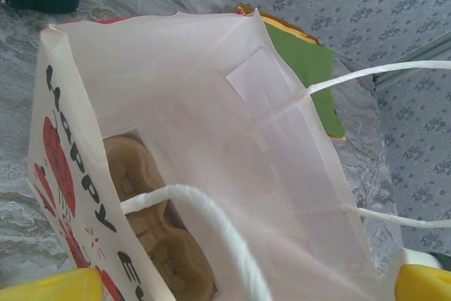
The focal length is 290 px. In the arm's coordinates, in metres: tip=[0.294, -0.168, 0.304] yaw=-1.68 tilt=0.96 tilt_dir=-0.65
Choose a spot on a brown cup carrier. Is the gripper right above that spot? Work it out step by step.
Brown cup carrier: at (173, 250)
Spot straight below the gripper: (88, 276)
Offset right in the image: about 0.088 m
Offset up in the image: about 0.031 m
Image right, in the arm's axes = (cos(yaw), sin(yaw)) = (cos(-1.68), sin(-1.68)) = (-0.109, -0.994)
Image up, in the arm's axes = (-sin(yaw), cos(yaw)) = (0.994, -0.109)
Move = offset right * image right + offset up * image up = 0.088 * (-0.109, -0.994) + 0.031 * (0.994, -0.109) = (0.021, -0.091) m
New position = tip + move = (0.294, -0.168) + (0.021, -0.091) = (0.315, -0.259) m
Length of the move = sqrt(0.021^2 + (-0.091)^2) = 0.093 m
Lined up (within 0.02 m)? 0.093 >= 0.02, so no
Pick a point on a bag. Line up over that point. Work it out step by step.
Bag: at (200, 86)
Spot straight below the gripper: (88, 276)
Offset right in the image: about 0.026 m
Offset up in the image: about 0.140 m
Image right, in the arm's axes = (cos(yaw), sin(yaw)) = (cos(-1.68), sin(-1.68)) = (-0.109, -0.994)
Image up, in the arm's axes = (-sin(yaw), cos(yaw)) = (0.994, -0.109)
Move = offset right * image right + offset up * image up = 0.026 * (-0.109, -0.994) + 0.140 * (0.994, -0.109) = (0.136, -0.041) m
New position = tip + move = (0.294, -0.168) + (0.136, -0.041) = (0.430, -0.209) m
Length of the move = sqrt(0.136^2 + (-0.041)^2) = 0.142 m
Lined up already (within 0.02 m)? 0.142 >= 0.02, so no
